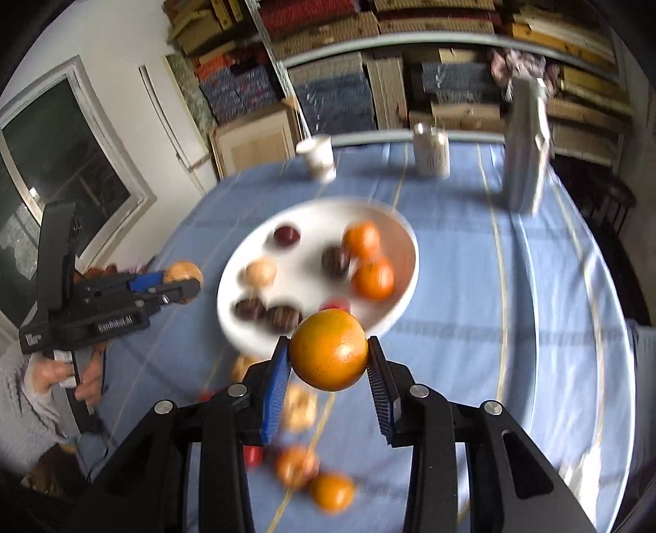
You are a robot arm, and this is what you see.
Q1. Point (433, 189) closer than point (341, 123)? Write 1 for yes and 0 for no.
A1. 1

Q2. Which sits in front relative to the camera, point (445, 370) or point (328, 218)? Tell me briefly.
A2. I'd say point (445, 370).

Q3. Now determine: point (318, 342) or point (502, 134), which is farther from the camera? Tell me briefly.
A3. Point (502, 134) is further.

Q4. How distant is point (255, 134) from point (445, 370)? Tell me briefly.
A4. They're about 1.463 metres apart.

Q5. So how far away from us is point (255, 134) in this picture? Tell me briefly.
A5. 1.225 metres.

